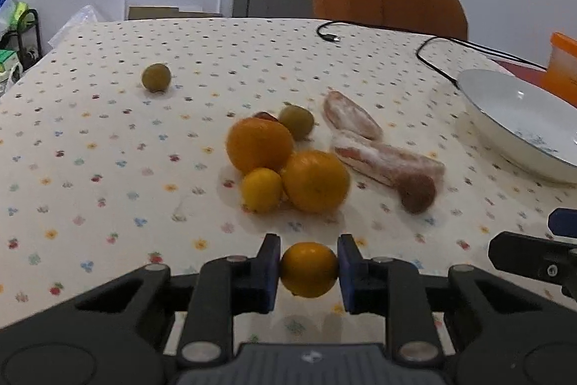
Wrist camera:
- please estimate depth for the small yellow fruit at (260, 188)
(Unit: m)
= 0.210
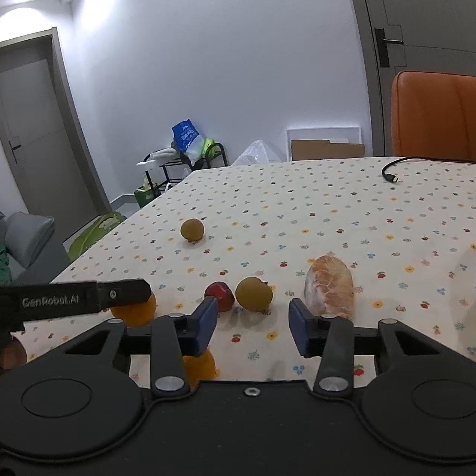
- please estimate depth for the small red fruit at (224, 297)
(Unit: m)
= 0.213
